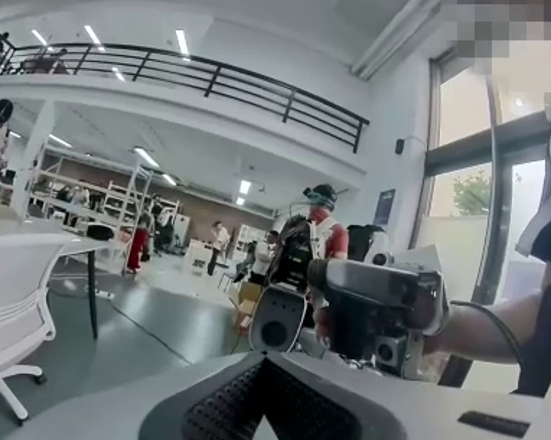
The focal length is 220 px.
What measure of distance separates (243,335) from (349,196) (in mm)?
2771

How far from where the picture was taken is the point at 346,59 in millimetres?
3817

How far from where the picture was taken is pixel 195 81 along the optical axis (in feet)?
10.51

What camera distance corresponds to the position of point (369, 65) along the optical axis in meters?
3.60

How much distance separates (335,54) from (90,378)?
5.61 m

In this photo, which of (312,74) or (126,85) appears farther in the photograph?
(312,74)

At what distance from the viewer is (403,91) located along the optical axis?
296.4 cm

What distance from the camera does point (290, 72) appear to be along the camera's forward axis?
3.65 metres

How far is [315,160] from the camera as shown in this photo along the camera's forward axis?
10.743 ft

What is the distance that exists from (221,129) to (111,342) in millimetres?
2885

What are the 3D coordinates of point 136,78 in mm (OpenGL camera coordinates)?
(-2288, 2464, -2984)

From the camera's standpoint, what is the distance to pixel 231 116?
2.96m

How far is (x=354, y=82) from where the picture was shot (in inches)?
154.67

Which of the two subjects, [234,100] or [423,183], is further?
[234,100]

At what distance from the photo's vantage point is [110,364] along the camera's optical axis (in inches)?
40.38

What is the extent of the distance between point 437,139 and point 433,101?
2.075 ft

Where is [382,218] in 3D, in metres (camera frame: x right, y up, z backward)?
(1.360, 0.036, -2.633)

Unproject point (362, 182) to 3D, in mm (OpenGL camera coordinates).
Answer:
(1396, 615, -3395)

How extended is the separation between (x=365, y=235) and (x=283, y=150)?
169.3cm

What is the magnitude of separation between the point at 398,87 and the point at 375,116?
63.6 cm
